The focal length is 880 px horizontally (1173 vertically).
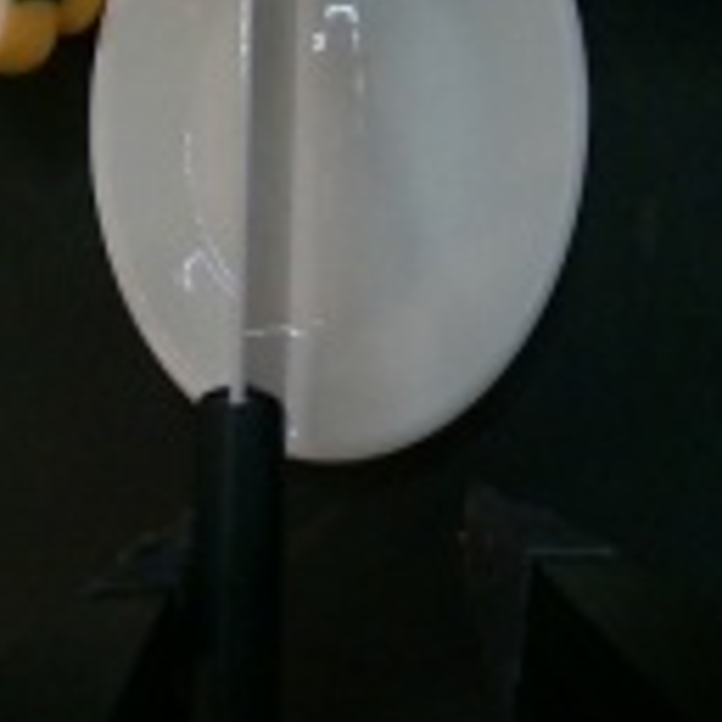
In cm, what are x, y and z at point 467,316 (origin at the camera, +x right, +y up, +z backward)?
(2.1, 0.7, -18.1)

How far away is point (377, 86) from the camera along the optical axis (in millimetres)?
184

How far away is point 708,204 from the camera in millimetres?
187

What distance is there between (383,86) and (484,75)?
20mm

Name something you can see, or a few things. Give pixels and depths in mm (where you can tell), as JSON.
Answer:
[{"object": "white plate", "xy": [428, 120], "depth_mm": 183}, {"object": "cleaver", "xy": [271, 232]}]

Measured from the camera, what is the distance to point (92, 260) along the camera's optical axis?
0.201 metres

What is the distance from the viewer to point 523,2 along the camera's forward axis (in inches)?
6.94

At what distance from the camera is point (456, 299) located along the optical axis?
18.1cm

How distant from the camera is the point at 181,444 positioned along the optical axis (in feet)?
0.660

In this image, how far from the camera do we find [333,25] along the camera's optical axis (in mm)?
184

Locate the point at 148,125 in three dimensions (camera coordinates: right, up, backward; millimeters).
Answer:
(-45, 37, -187)

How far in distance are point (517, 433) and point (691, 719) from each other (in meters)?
0.113

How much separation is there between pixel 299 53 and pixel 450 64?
0.102 feet

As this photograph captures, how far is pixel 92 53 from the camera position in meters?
0.199

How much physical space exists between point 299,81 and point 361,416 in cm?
5.4
